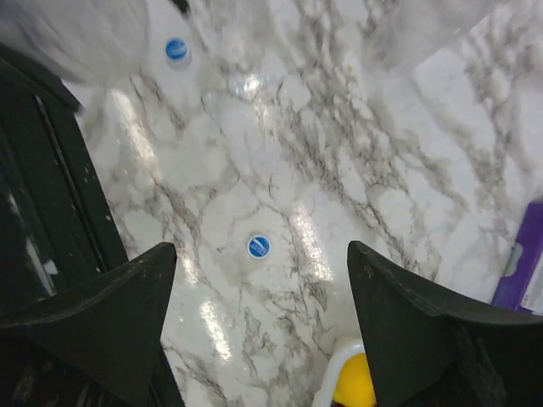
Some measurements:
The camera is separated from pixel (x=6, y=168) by 38.6 cm.
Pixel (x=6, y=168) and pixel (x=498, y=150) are 60.7 cm apart.
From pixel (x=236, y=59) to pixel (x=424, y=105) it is 24.1 cm.
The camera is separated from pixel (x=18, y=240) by 39.1 cm.
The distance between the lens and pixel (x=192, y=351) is 41.5 cm.
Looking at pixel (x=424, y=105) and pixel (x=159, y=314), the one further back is pixel (x=424, y=105).
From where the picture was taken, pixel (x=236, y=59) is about 39.8 cm away.
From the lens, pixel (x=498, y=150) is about 42.7 cm away.
